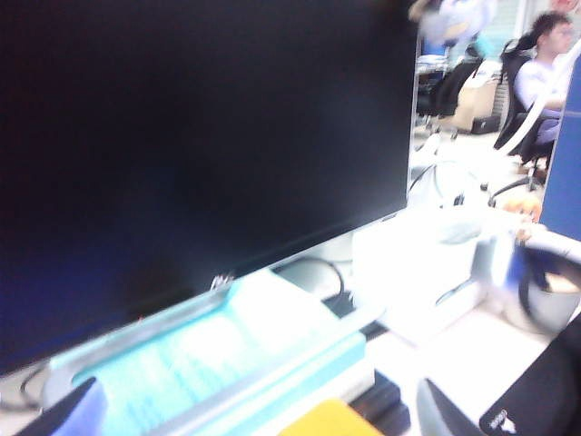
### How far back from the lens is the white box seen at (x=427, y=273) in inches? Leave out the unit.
19.3

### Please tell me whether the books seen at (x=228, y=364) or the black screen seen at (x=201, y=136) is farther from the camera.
books

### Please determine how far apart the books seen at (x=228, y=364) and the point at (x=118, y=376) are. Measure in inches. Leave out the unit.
3.8

